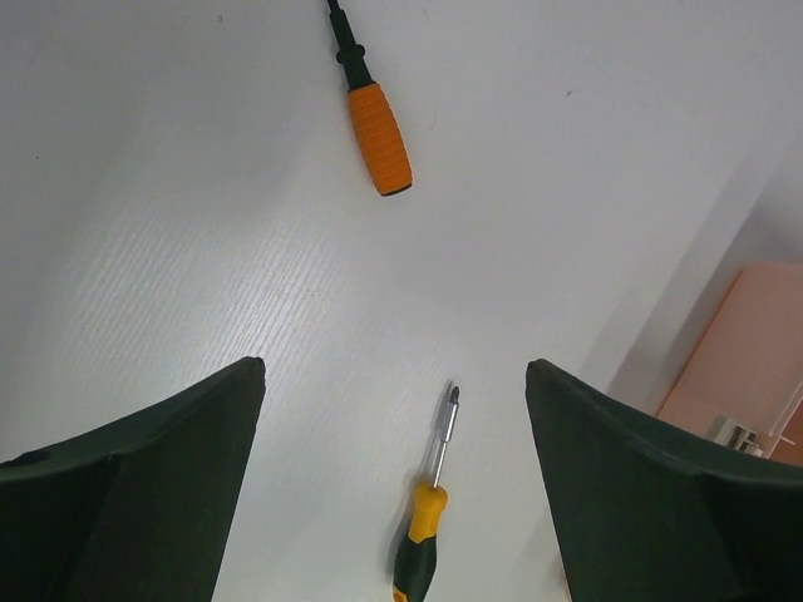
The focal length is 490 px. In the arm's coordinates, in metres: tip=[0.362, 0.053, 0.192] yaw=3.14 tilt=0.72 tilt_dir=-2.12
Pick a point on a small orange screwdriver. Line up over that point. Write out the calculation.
Small orange screwdriver: pixel (379, 138)
Where the gripper would land: (278, 265)
Gap right in the image ≈ 0.059 m
Gap up in the image ≈ 0.076 m
Image right, in the arm's axes = (cos(yaw), sin(yaw)) = (cos(3.14), sin(3.14)) = (-1.000, 0.002)
Image up, in the arm's axes = (-sin(yaw), cos(yaw)) = (-0.002, -1.000)
Move = gap right × image right + gap up × image up = 0.059 × (-1.000, 0.002) + 0.076 × (-0.002, -1.000) = (-0.059, -0.076) m
Goal = tip + move = (0.362, 0.053) + (-0.059, -0.076) = (0.303, -0.023) m
Length of the move = √((-0.059)² + (-0.076)²) = 0.096 m
Lined up before the move (within 0.02 m)? 0.096 ≥ 0.02, so no
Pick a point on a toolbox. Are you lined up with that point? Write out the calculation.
Toolbox: pixel (753, 364)
Where the gripper would land: (278, 265)
Gap right in the image ≈ 0.396 m
Gap up in the image ≈ -0.107 m
Image right, in the arm's axes = (cos(yaw), sin(yaw)) = (cos(3.14), sin(3.14)) = (-1.000, 0.002)
Image up, in the arm's axes = (-sin(yaw), cos(yaw)) = (-0.002, -1.000)
Move = gap right × image right + gap up × image up = 0.396 × (-1.000, 0.002) + (-0.107) × (-0.002, -1.000) = (-0.396, 0.108) m
Goal = tip + move = (0.362, 0.053) + (-0.396, 0.108) = (-0.034, 0.161) m
Length of the move = √((-0.396)² + 0.108²) = 0.410 m
Lined up (within 0.02 m)? 0.410 ≥ 0.02, so no
